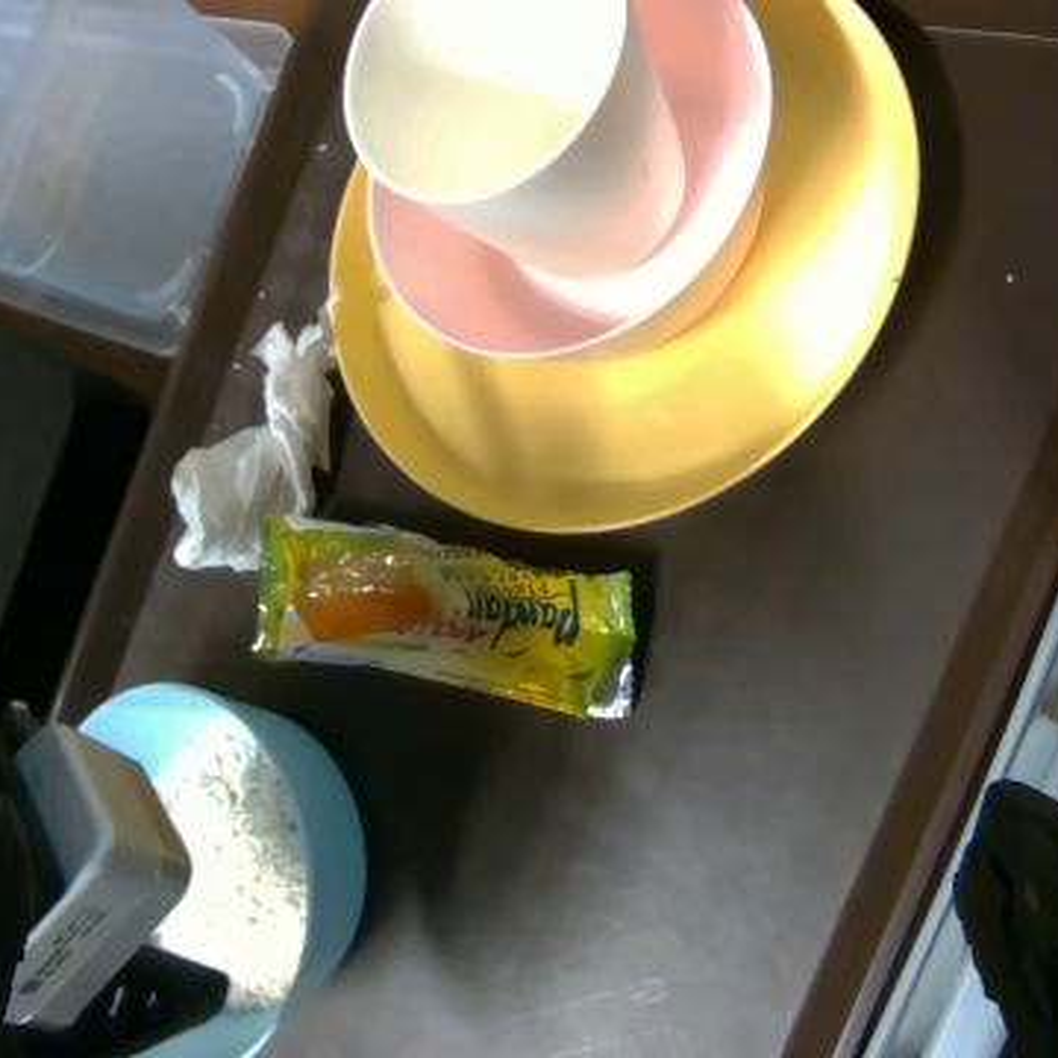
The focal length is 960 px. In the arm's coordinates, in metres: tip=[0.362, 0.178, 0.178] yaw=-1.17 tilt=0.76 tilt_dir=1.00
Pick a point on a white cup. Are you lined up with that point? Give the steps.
White cup: at (489, 86)
Going straight down, the gripper lands at: (806, 765)
Gap right in the image ~ -0.052 m
Gap up in the image ~ 0.164 m
Image right, in the arm's axes = (cos(yaw), sin(yaw)) = (cos(-1.17), sin(-1.17)) = (0.390, -0.921)
Image up, in the arm's axes = (-sin(yaw), cos(yaw)) = (0.921, 0.390)
Move = gap right * image right + gap up * image up = -0.052 * (0.390, -0.921) + 0.164 * (0.921, 0.390) = (0.131, 0.112) m
New position = tip + move = (0.362, 0.178) + (0.131, 0.112) = (0.493, 0.290) m
Distance to move = sqrt(0.131**2 + 0.112**2) = 0.172 m
Lined up (within 0.02 m)? 0.172 >= 0.02, so no
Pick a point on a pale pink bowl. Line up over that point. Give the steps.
Pale pink bowl: at (703, 177)
Going straight down, the gripper lands at: (806, 765)
Gap right in the image ~ -0.012 m
Gap up in the image ~ 0.152 m
Image right, in the arm's axes = (cos(yaw), sin(yaw)) = (cos(-1.17), sin(-1.17)) = (0.390, -0.921)
Image up, in the arm's axes = (-sin(yaw), cos(yaw)) = (0.921, 0.390)
Move = gap right * image right + gap up * image up = -0.012 * (0.390, -0.921) + 0.152 * (0.921, 0.390) = (0.135, 0.070) m
New position = tip + move = (0.362, 0.178) + (0.135, 0.070) = (0.497, 0.248) m
Distance to move = sqrt(0.135**2 + 0.070**2) = 0.152 m
Lined up already (within 0.02 m)? 0.152 >= 0.02, so no
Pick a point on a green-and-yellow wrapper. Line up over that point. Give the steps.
Green-and-yellow wrapper: at (442, 612)
Going straight down, the gripper lands at: (806, 765)
Gap right in the image ~ -0.109 m
Gap up in the image ~ 0.044 m
Image right, in the arm's axes = (cos(yaw), sin(yaw)) = (cos(-1.17), sin(-1.17)) = (0.390, -0.921)
Image up, in the arm's axes = (-sin(yaw), cos(yaw)) = (0.921, 0.390)
Move = gap right * image right + gap up * image up = -0.109 * (0.390, -0.921) + 0.044 * (0.921, 0.390) = (-0.002, 0.118) m
New position = tip + move = (0.362, 0.178) + (-0.002, 0.118) = (0.360, 0.296) m
Distance to move = sqrt((-0.002)**2 + 0.118**2) = 0.118 m
Lined up already (within 0.02 m)? 0.118 >= 0.02, so no
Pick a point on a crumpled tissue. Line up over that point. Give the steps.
Crumpled tissue: at (254, 442)
Going straight down, the gripper lands at: (806, 765)
Gap right in the image ~ -0.175 m
Gap up in the image ~ 0.103 m
Image right, in the arm's axes = (cos(yaw), sin(yaw)) = (cos(-1.17), sin(-1.17)) = (0.390, -0.921)
Image up, in the arm's axes = (-sin(yaw), cos(yaw)) = (0.921, 0.390)
Move = gap right * image right + gap up * image up = -0.175 * (0.390, -0.921) + 0.103 * (0.921, 0.390) = (0.027, 0.201) m
New position = tip + move = (0.362, 0.178) + (0.027, 0.201) = (0.389, 0.379) m
Distance to move = sqrt(0.027**2 + 0.201**2) = 0.203 m
Lined up already (within 0.02 m)? 0.203 >= 0.02, so no
